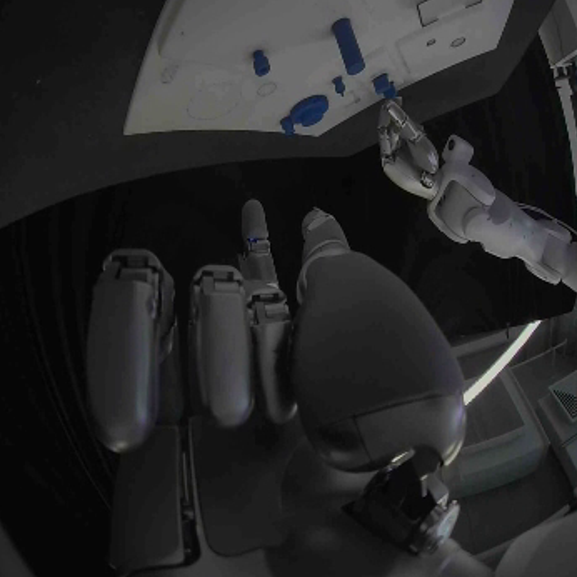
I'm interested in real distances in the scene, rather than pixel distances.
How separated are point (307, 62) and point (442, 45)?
0.637 feet

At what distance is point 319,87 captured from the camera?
9.72 inches

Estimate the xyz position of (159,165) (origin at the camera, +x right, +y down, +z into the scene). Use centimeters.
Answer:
(-20.6, -14.8, 29.5)

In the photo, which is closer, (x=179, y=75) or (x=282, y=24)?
(x=282, y=24)

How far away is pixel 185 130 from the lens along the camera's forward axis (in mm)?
241

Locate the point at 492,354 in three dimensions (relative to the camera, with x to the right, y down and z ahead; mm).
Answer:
(2061, 609, 1669)

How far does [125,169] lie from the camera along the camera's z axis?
0.252 meters

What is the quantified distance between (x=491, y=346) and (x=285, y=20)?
2715 millimetres

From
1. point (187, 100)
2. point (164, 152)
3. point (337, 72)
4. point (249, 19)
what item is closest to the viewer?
point (249, 19)

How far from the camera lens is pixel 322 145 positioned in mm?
545

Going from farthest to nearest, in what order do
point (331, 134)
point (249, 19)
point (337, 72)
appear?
point (331, 134), point (337, 72), point (249, 19)

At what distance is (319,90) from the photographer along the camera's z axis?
0.839 feet

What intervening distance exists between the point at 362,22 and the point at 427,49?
0.141 metres

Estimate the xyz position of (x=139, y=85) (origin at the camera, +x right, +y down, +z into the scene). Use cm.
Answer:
(-13.1, -13.3, 13.3)

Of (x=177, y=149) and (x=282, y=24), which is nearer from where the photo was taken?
(x=282, y=24)

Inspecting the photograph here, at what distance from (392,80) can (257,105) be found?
0.693ft

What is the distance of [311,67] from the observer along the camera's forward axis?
7.04 inches

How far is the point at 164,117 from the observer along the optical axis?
0.620 ft

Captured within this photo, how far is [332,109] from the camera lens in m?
0.325

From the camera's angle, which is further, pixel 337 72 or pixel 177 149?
pixel 177 149

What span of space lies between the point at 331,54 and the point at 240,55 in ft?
0.298

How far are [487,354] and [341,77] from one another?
2571 millimetres

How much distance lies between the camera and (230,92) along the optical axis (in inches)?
7.77
